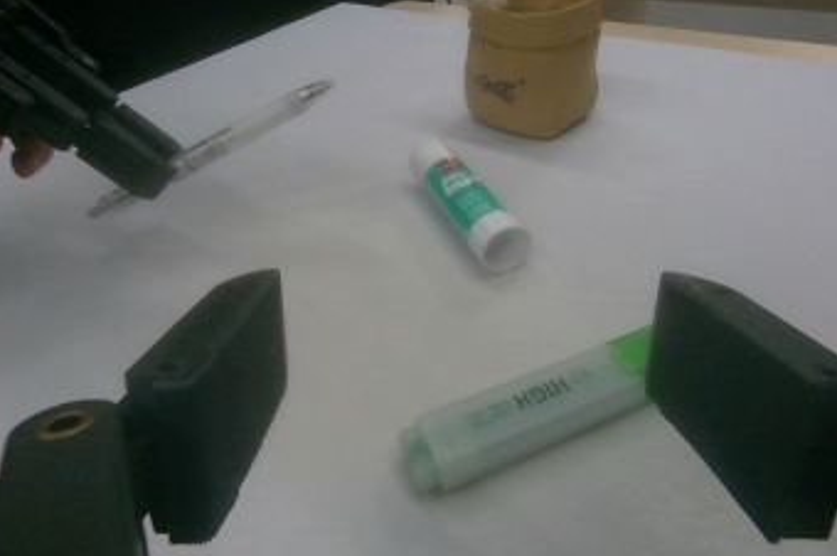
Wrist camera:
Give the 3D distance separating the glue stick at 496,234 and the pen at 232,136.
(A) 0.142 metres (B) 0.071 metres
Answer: A
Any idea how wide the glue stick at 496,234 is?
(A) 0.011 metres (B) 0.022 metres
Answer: B
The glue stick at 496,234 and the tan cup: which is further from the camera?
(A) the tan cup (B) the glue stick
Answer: A
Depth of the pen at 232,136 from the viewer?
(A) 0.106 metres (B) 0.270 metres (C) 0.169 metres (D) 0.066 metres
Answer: B
